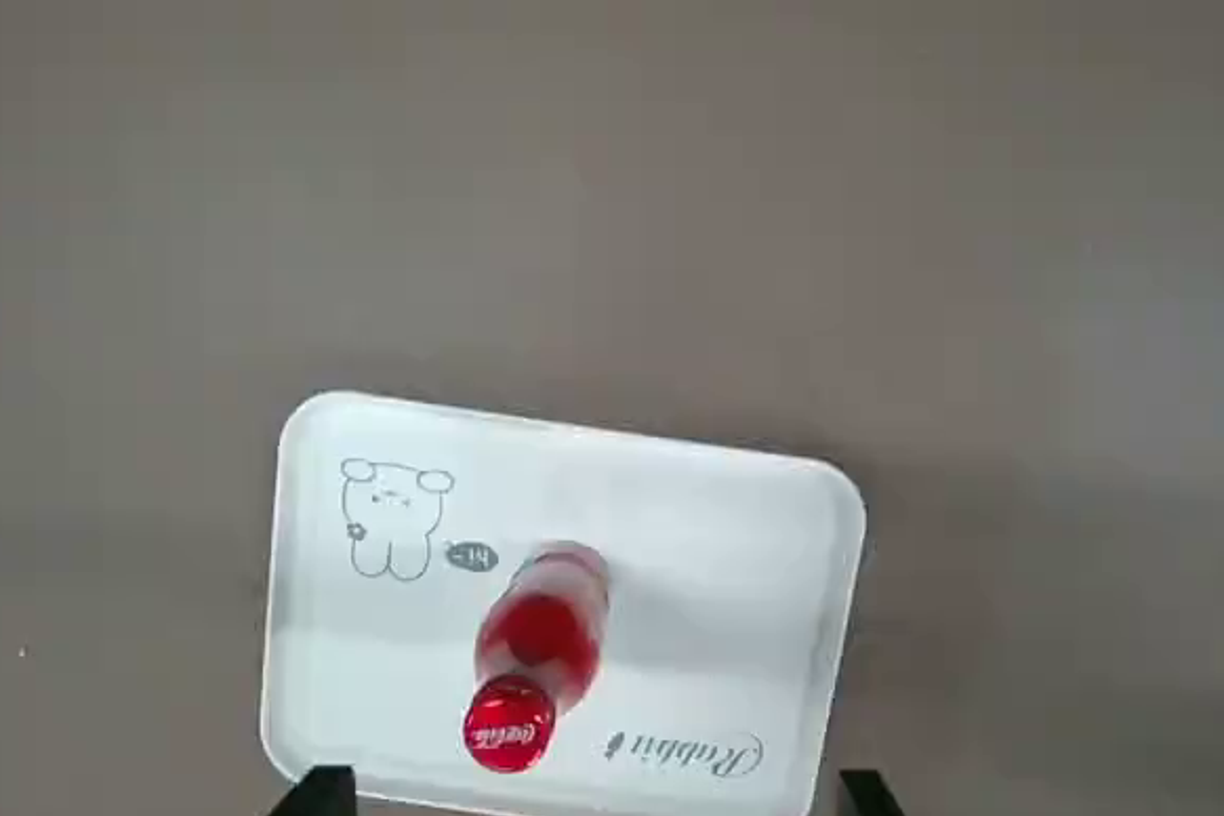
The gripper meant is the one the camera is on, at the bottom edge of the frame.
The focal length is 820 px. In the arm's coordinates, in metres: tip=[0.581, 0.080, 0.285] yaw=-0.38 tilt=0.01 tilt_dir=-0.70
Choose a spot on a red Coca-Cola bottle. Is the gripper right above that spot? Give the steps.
Red Coca-Cola bottle: at (537, 661)
Spot straight below the gripper: (632, 542)
Offset right in the picture ≈ -0.030 m
Offset up in the picture ≈ -0.019 m
Picture right, in the arm's axes = (cos(yaw), sin(yaw)) = (cos(-0.38), sin(-0.38)) = (0.929, -0.371)
Picture up, in the arm's axes = (-sin(yaw), cos(yaw)) = (0.371, 0.929)
Move = offset right × picture right + offset up × picture up = -0.030 × (0.929, -0.371) + (-0.019) × (0.371, 0.929) = (-0.035, -0.007) m
Goal = tip + move = (0.581, 0.080) + (-0.035, -0.007) = (0.546, 0.073) m
Length of the move = √((-0.035)² + (-0.007)²) = 0.036 m
Lined up (within 0.02 m)? 0.036 ≥ 0.02, so no
